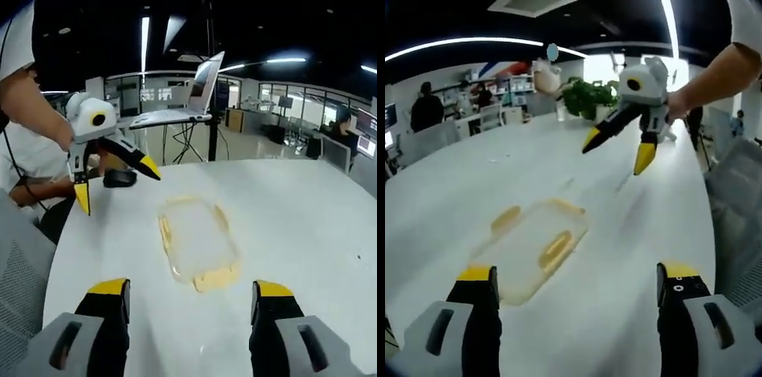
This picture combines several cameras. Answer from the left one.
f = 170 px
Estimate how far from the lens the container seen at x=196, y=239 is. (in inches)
10.5

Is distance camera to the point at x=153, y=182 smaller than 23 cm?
no

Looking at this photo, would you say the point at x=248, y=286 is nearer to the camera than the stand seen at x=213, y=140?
yes

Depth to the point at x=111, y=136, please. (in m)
0.272

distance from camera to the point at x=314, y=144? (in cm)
301.7

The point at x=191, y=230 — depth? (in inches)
11.2

